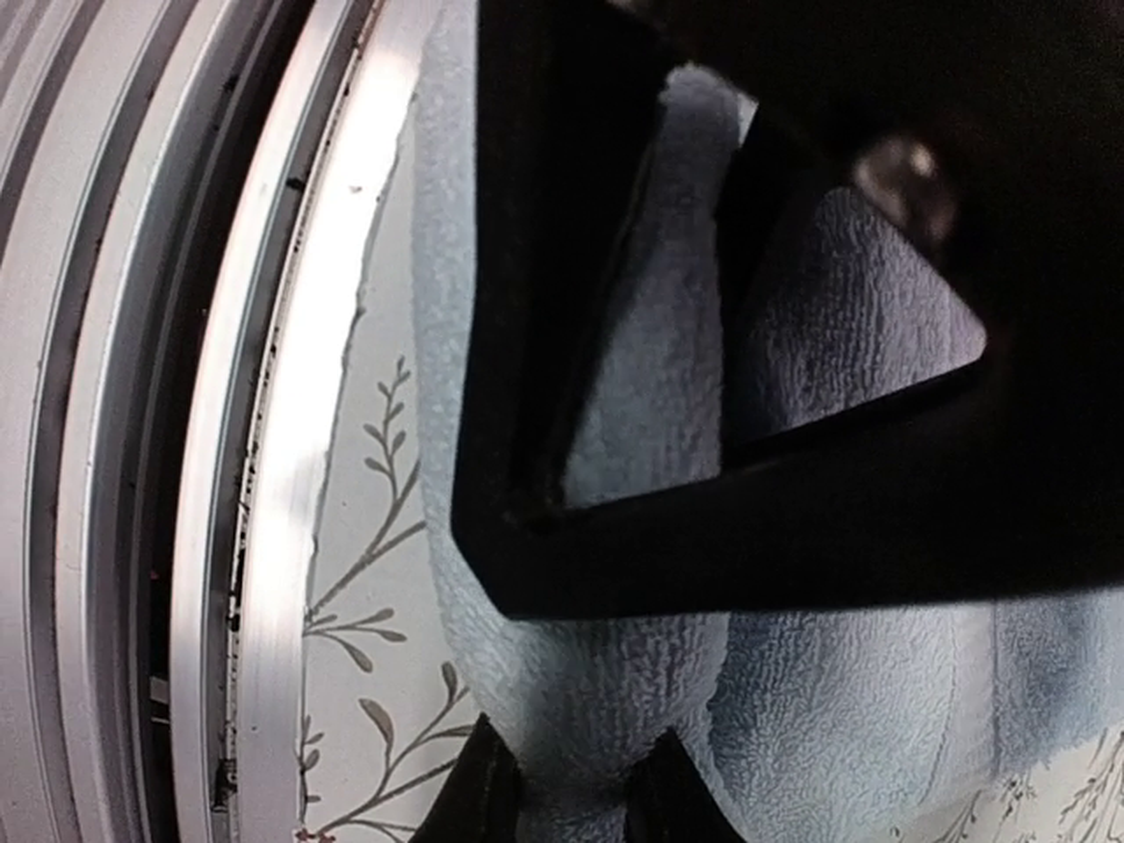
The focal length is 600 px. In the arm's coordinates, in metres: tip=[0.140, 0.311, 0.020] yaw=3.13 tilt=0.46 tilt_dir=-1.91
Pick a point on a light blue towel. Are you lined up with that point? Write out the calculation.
Light blue towel: pixel (829, 727)
Spot straight below the gripper: (572, 724)
Error right in the picture ~ 0.060 m
Error up in the picture ~ -0.020 m
Picture right, in the arm's axes = (cos(yaw), sin(yaw)) = (cos(3.13), sin(3.13)) = (-1.000, 0.012)
Picture up, in the arm's axes = (-sin(yaw), cos(yaw)) = (-0.012, -1.000)
Move = error right * picture right + error up * picture up = 0.060 * (-1.000, 0.012) + (-0.020) * (-0.012, -1.000) = (-0.060, 0.021) m
Target = tip + move = (0.140, 0.311) + (-0.060, 0.021) = (0.080, 0.332) m
Length of the move = sqrt((-0.060)**2 + 0.021**2) = 0.064 m
Lined up (within 0.02 m)? 0.064 >= 0.02, so no
